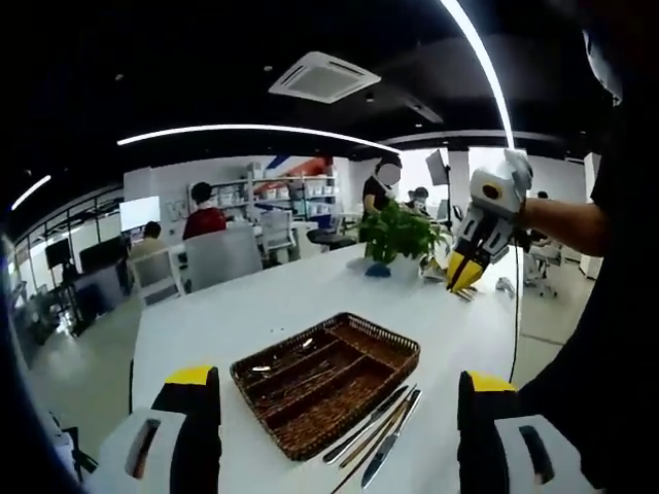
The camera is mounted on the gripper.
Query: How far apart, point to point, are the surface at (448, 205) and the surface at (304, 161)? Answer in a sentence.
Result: The direct distance between the surface at (448, 205) and the surface at (304, 161) works out to 4.88 m.
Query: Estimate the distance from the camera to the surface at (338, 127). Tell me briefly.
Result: The surface at (338, 127) is at a depth of 4.19 m.
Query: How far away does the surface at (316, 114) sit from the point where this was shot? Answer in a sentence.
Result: The distance between the lens and the surface at (316, 114) is 3.43 m.
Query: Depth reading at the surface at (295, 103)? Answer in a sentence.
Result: The surface at (295, 103) appears at a camera distance of 2.83 m.
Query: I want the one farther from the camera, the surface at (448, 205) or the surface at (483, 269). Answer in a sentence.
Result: Given the surface at (448, 205) and the surface at (483, 269), the farther one from the lens is the surface at (448, 205).
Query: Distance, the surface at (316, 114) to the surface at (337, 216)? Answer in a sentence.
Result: distance from the surface at (316, 114) to the surface at (337, 216) is roughly 2.73 m
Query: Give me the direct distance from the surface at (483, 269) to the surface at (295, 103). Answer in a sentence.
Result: Measured in 3D, the distance from the surface at (483, 269) to the surface at (295, 103) is 3.92 m.
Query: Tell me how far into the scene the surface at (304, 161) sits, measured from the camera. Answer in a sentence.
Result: The surface at (304, 161) has a depth from the camera of 5.65 m.
